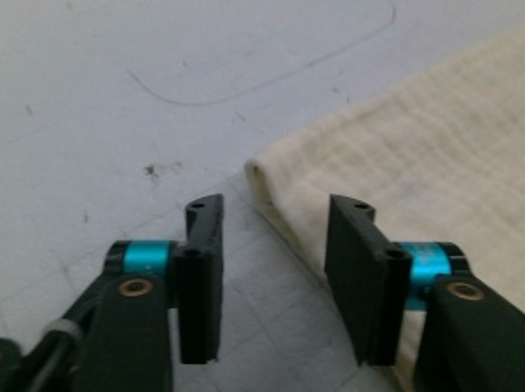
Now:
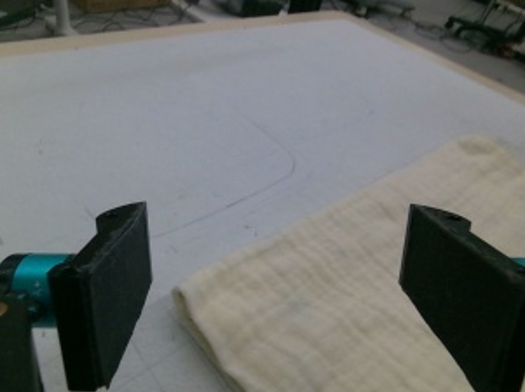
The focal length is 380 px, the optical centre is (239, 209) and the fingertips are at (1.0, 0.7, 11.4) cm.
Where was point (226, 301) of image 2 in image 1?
[317, 182]
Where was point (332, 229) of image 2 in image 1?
[460, 86]
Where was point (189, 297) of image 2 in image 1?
[269, 173]
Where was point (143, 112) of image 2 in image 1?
out of view
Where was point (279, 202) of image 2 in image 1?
[382, 57]
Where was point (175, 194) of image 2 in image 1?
[238, 51]
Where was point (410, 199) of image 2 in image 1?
out of view
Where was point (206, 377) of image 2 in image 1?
[293, 274]
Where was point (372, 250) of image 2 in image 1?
[517, 115]
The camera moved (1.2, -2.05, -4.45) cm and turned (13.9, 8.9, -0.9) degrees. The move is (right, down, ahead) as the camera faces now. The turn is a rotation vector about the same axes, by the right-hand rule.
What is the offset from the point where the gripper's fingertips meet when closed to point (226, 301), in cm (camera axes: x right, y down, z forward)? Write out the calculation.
Same point in image 1: (317, 182)
Lens distortion: small
With the camera's turn undone = (317, 182) rotated by (-13.9, -8.9, 0.9) degrees = (257, 275)
Shift in x = 257 − 226 = 31 px
Pixels from centre = 257 − 239 = 18 px
Depth = (focal length × move right − pixels from centre × move ahead) / shift = (380 × 1.2 − 18 × (-4.45)) / 31 = (456 − (-80.1)) / 31 = 536.1 / 31 = 17.3 cm
Right of the camera = (x − centre x) × depth / focal length = (226 − 239) × 17.3 / 380 = -0.6 cm
Down from the camera = (y − centre y) × depth / focal length = (301 − 209) × 17.3 / 380 = 4.2 cm
Offset = (right, down, depth) − fingertips = (-0.6, 4.2, 17.3) − (1.0, 0.7, 11.4) = (-1.6, 3.5, 5.9) cm
Is that point where the fingertips would close? no
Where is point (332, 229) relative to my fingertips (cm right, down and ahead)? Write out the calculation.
Same point in image 1: (460, 86)
Lens distortion: small
With the camera's turn undone = (460, 86) rotated by (-13.9, -8.9, 0.9) degrees = (380, 190)
Shift in x = 380 − 332 = 48 px
Pixels from centre = 380 − 239 = 141 px
Depth = (focal length × move right − pixels from centre × move ahead) / shift = (380 × 1.2 − 141 × (-4.45)) / 48 = (456 − (-627.45)) / 48 = 1083.45 / 48 = 22.6 cm
Right of the camera = (x − centre x) × depth / focal length = (332 − 239) × 22.6 / 380 = 5.5 cm
Down from the camera = (y − centre y) × depth / focal length = (229 − 209) × 22.6 / 380 = 1.2 cm
Offset = (right, down, depth) − fingertips = (5.5, 1.2, 22.6) − (1.0, 0.7, 11.4) = (4.5, 0.5, 11.2) cm
Is that point where the fingertips would close? no
